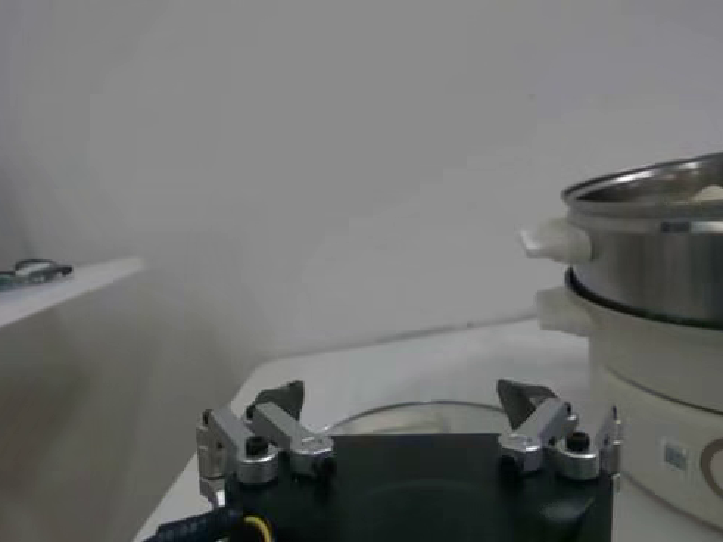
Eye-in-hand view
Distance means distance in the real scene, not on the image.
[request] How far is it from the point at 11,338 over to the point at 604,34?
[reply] 102.4 centimetres
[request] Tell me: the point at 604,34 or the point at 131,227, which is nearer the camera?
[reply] the point at 604,34
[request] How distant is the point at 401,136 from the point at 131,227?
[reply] 43.8 centimetres
